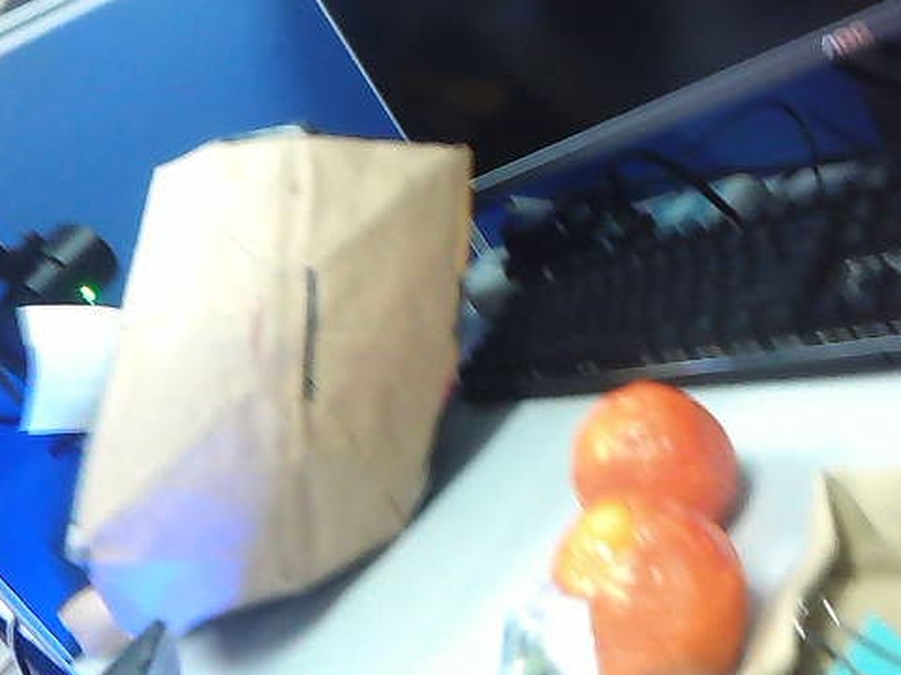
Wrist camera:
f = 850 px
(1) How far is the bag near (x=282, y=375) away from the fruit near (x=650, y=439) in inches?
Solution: 8.3
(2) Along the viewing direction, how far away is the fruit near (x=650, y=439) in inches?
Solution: 15.2
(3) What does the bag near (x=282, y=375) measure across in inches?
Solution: 8.2
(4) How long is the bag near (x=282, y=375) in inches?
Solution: 11.6
